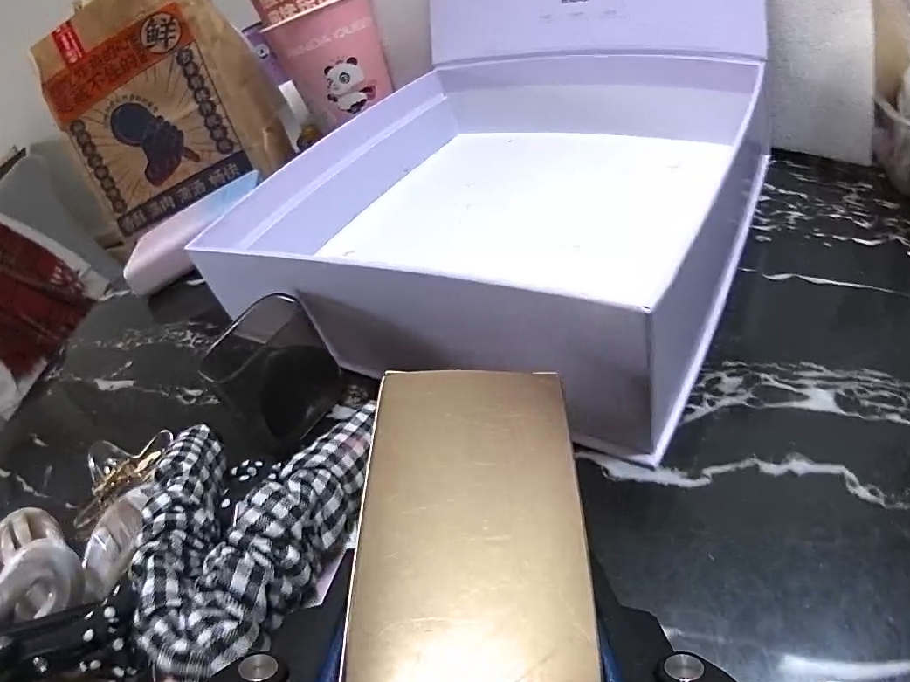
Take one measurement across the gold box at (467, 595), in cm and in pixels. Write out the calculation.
Actual size ~ 4.4 cm
Edge pixels: (349, 595), (592, 595)
Size in pixels = 592 - 349 = 243 px
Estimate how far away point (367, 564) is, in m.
0.096
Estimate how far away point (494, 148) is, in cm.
32.4
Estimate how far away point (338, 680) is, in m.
0.082
